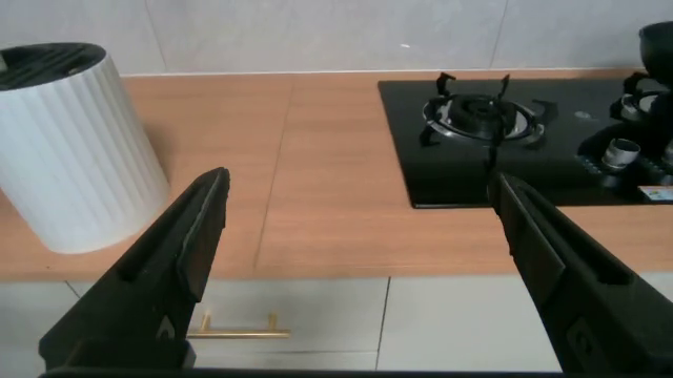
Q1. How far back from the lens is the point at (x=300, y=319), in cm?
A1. 50.3 centimeters

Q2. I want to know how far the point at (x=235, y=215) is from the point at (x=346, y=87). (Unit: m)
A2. 0.365 meters

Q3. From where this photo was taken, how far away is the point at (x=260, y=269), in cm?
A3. 36.3 centimeters

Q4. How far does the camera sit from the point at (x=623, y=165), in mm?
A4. 478 millimeters

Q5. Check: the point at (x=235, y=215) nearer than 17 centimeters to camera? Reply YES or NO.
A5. NO

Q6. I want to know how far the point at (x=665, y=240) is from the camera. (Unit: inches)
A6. 15.6 inches

